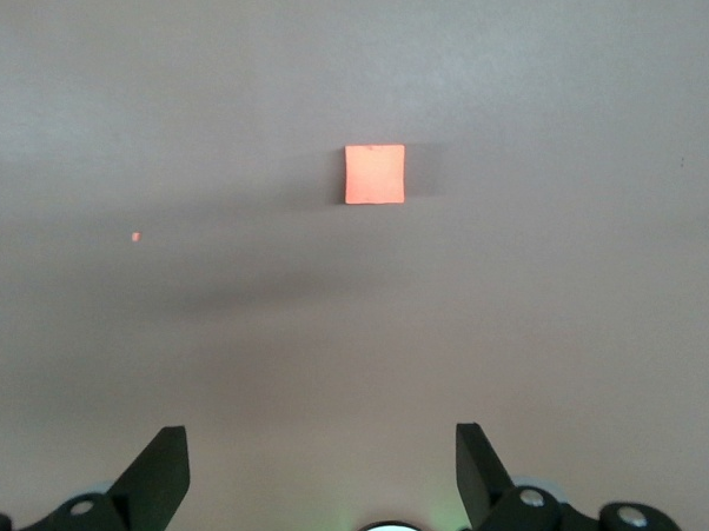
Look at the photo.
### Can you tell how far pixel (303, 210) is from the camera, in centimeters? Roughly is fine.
55 cm

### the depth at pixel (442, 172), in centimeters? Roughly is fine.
53 cm

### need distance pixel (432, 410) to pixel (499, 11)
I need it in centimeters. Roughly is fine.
49 cm

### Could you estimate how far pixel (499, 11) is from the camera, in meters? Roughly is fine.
0.48 m

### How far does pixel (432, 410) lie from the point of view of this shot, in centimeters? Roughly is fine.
63 cm

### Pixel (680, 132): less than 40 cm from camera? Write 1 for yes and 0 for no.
0

